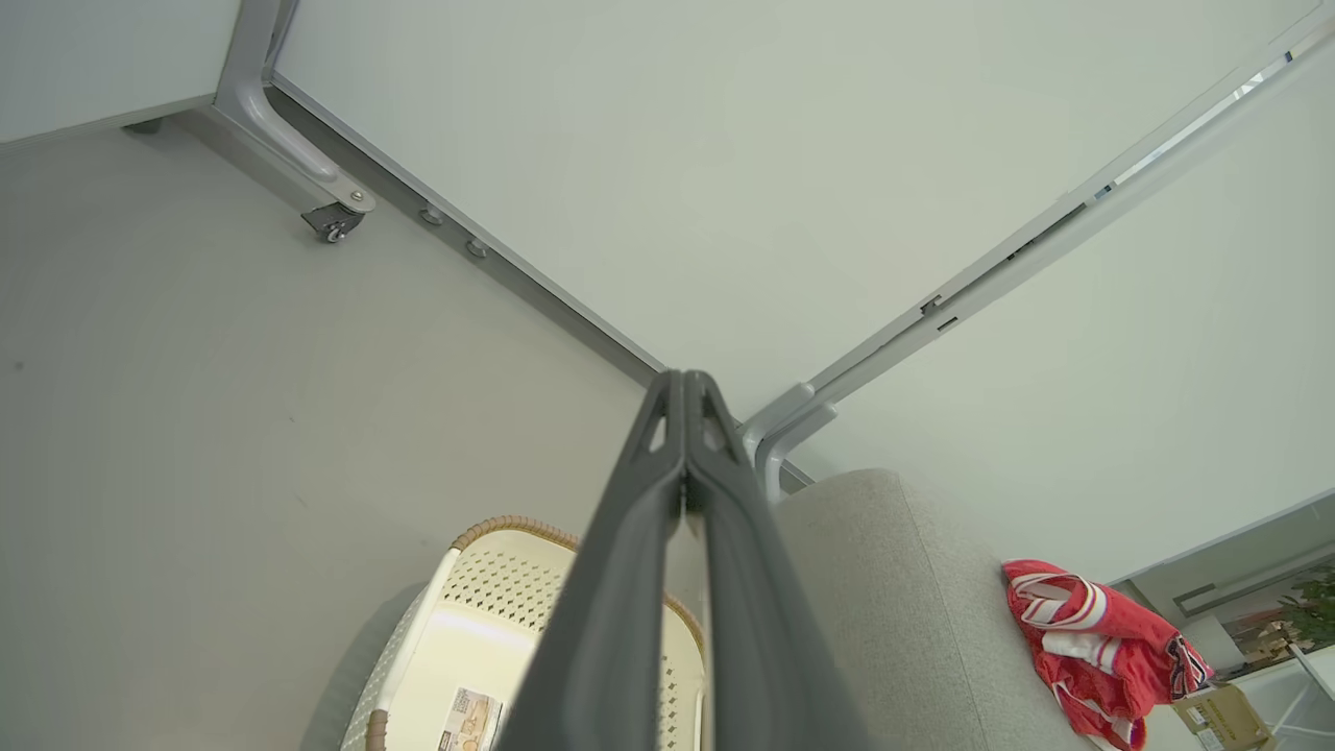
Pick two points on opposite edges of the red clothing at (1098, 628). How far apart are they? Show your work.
Real size ≈ 12.2 cm
Endpoints: (1046, 683), (1128, 598)
Size in pixels = √((1128 − 1046)² + (683 − 598)²) = 118 px
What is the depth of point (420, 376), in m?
0.660
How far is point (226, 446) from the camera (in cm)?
46.6
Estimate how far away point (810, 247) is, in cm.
78.6
